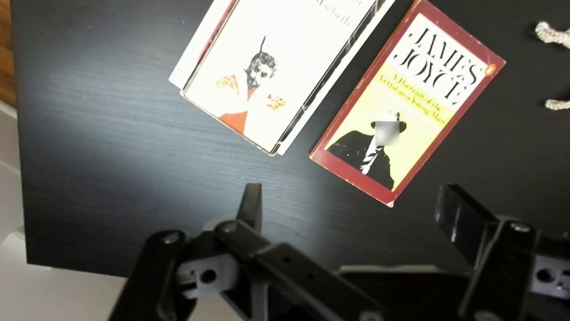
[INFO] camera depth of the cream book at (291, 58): 318 mm
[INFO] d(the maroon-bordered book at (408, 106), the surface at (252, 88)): 158 mm
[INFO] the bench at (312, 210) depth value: 376 mm
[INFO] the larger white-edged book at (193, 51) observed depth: 318 mm
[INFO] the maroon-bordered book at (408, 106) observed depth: 329 mm
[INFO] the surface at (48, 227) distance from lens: 379 mm
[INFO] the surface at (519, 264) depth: 90 mm
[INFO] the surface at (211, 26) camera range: 312 mm
